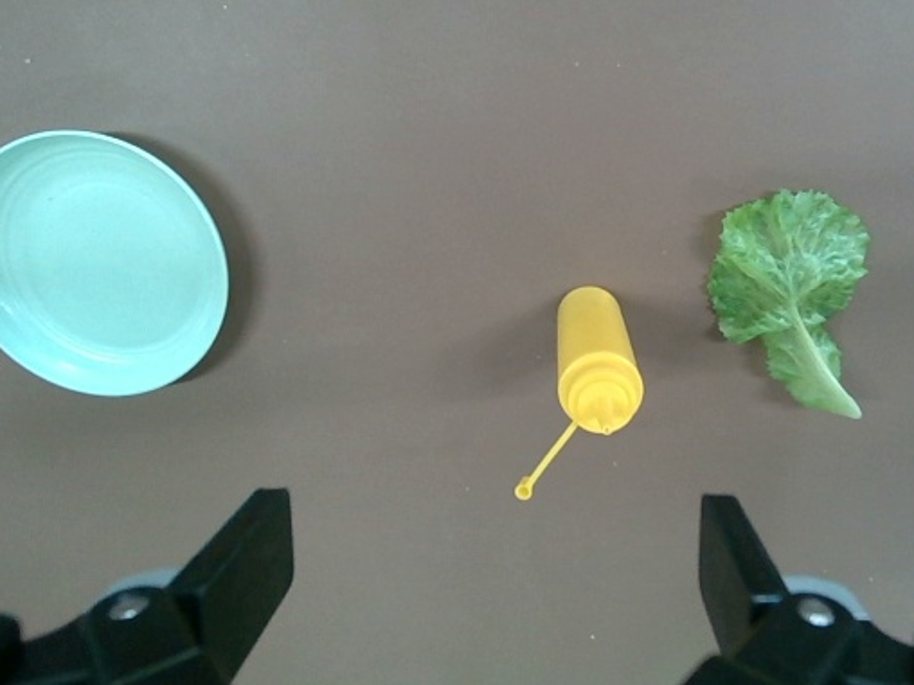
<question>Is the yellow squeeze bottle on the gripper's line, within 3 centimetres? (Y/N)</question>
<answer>N</answer>
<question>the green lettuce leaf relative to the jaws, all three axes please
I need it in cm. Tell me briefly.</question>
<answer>Move 18.5 centimetres to the right, 1.1 centimetres up and 33.2 centimetres forward.</answer>
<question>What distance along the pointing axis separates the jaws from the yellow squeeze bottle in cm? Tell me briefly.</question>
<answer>21.4 centimetres.</answer>
